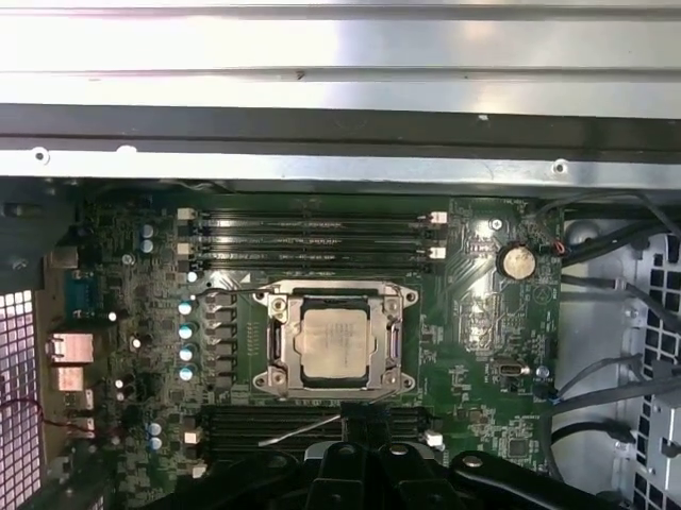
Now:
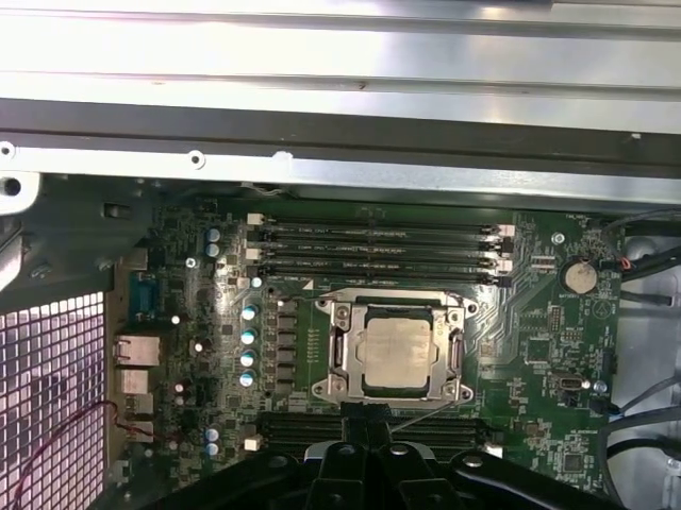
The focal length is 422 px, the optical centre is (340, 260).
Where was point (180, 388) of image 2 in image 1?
[120, 383]
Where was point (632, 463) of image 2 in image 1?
[581, 447]
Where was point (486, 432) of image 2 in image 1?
[426, 420]
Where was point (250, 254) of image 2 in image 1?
[182, 249]
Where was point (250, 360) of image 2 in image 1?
[189, 354]
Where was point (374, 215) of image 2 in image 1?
[308, 206]
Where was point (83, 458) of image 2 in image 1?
[13, 456]
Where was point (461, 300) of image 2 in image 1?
[398, 289]
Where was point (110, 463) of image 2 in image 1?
[48, 460]
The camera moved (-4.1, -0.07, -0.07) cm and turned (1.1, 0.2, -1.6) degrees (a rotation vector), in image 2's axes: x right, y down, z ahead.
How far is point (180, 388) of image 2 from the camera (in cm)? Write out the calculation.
Match in image 1: (120, 383)
Lens distortion: small
Without the rotation = (120, 383) rotated by (-1.1, -0.2, 1.6) degrees = (113, 386)
Shift in x = 113 − 180 = -67 px
Pixels from centre = 113 − 340 = -227 px
Depth = (focal length × move right − pixels from centre × move ahead) ÷ shift = (422 × (-4.1) − (-227) × (-0.07)) ÷ (-67) = (-1730.2 − 15.89) ÷ (-67) = -1746.09 ÷ (-67) = 26.1 cm
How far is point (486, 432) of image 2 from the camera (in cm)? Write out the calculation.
Match in image 1: (426, 420)
Lens distortion: small
Without the rotation = (426, 420) rotated by (-1.1, -0.2, 1.6) degrees = (420, 432)
Shift in x = 420 − 486 = -66 px
Pixels from centre = 420 − 340 = 80 px
Depth = (focal length × move right − pixels from centre × move ahead) ÷ shift = (422 × (-4.1) − 80 × (-0.07)) ÷ (-66) = (-1730.2 − (-5.6)) ÷ (-66) = -1724.6 ÷ (-66) = 26.1 cm
